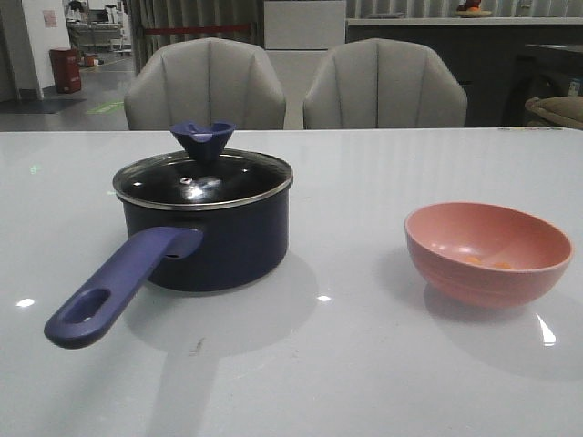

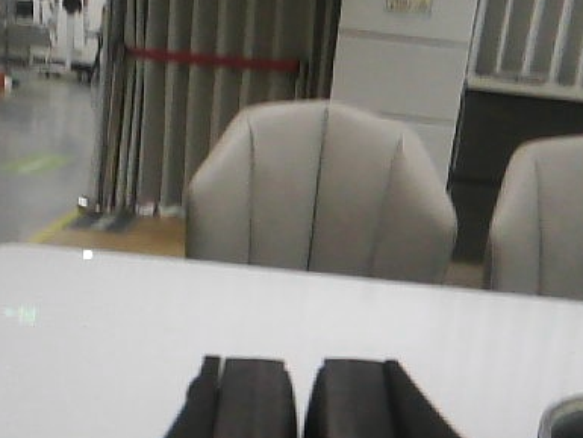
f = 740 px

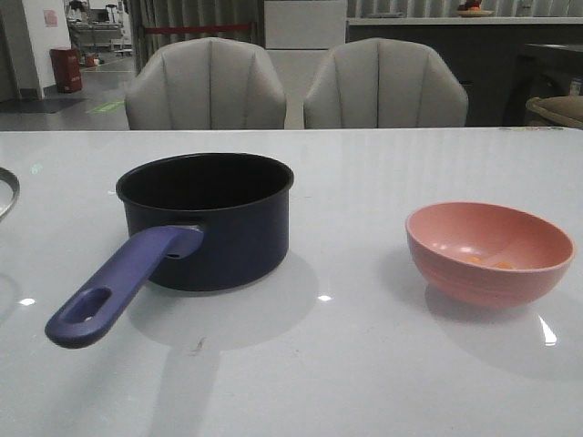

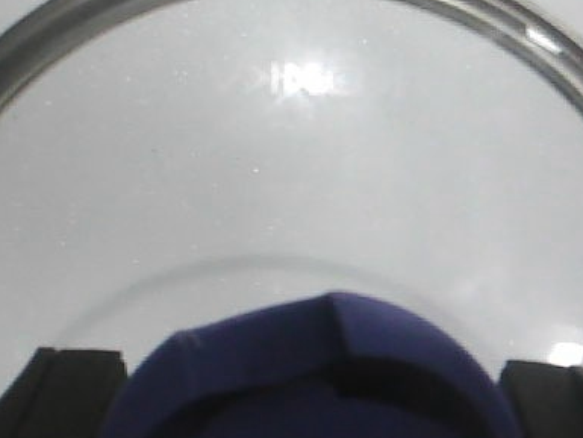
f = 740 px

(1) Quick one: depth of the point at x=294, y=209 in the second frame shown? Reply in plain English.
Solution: That's 139 cm.
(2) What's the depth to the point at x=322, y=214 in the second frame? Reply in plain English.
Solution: 141 cm or so.
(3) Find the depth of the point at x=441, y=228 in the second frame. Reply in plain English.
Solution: Approximately 129 cm.
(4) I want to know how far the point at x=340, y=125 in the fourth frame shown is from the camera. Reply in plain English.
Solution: The camera is 23 cm from the point at x=340, y=125 in the fourth frame shown.
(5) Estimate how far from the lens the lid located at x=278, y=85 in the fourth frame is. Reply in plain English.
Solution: The lid located at x=278, y=85 in the fourth frame sits about 23 cm away.
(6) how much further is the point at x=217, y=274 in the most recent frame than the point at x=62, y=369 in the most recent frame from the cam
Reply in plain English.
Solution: About 13 cm.
